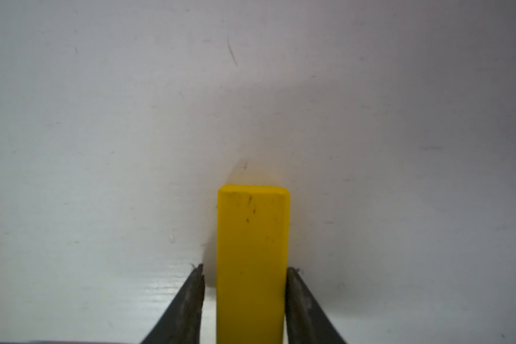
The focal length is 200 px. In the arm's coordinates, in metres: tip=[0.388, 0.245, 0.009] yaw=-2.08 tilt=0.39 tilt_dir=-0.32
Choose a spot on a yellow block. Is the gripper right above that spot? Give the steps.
Yellow block: pixel (252, 260)
Spot straight below the gripper: (248, 281)
Error right in the picture ≈ 0.001 m
Error up in the picture ≈ 0.017 m
Picture right, in the arm's axes = (cos(yaw), sin(yaw)) = (cos(-2.08), sin(-2.08)) = (-0.487, -0.873)
Picture up, in the arm's axes = (-sin(yaw), cos(yaw)) = (0.873, -0.487)
Move = error right × picture right + error up × picture up = 0.001 × (-0.487, -0.873) + 0.017 × (0.873, -0.487) = (0.014, -0.009) m
New position = tip + move = (0.388, 0.245) + (0.014, -0.009) = (0.402, 0.236) m
Length of the move = √(0.014² + (-0.009)²) = 0.017 m
Lined up (within 0.02 m)? 0.017 < 0.02, so yes
